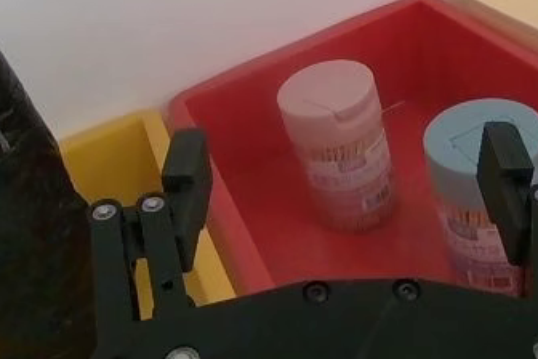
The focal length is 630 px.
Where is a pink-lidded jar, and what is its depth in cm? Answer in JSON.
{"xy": [330, 104], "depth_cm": 30.8}
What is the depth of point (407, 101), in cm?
43.7
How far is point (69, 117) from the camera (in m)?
0.346
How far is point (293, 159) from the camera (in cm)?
40.5
